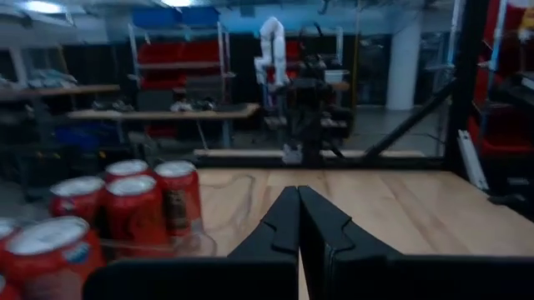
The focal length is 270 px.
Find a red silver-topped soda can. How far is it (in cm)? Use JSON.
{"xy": [78, 192], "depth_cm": 31.1}
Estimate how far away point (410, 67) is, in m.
4.49
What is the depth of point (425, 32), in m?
4.34
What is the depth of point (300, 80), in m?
0.57
